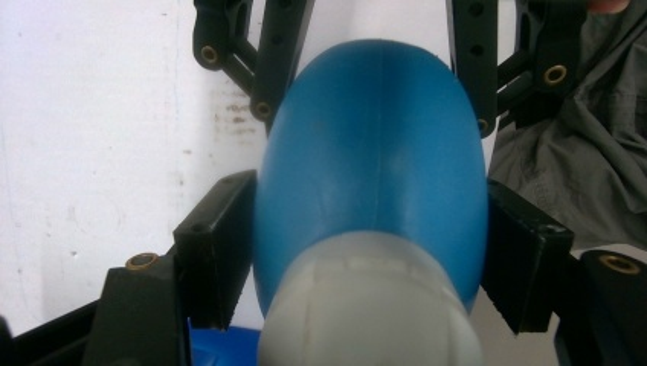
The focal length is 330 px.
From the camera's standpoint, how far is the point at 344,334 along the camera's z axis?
0.163 ft

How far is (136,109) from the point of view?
12.42 inches

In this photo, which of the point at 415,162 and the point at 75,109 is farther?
the point at 75,109

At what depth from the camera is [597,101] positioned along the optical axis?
0.40 m

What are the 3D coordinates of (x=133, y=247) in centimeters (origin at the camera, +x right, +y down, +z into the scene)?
(-20.0, 6.8, 34.5)

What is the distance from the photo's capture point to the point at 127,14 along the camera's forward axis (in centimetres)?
29.8

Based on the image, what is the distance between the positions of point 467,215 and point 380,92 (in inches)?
1.28

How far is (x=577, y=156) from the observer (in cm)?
39.3

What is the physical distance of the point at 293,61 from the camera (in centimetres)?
9.8

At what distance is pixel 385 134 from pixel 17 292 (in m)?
0.48

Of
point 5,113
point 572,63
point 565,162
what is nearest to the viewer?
point 572,63

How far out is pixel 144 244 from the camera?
344mm

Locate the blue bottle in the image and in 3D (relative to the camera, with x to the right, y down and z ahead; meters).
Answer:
(374, 160), at (0.010, -0.004, 0.066)

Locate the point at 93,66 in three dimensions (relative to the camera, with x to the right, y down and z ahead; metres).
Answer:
(-0.217, -0.110, 0.309)

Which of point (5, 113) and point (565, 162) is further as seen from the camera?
point (565, 162)

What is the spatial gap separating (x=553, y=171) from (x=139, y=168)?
0.48 meters

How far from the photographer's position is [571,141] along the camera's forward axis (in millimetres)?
404

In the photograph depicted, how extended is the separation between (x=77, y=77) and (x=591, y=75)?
0.57m
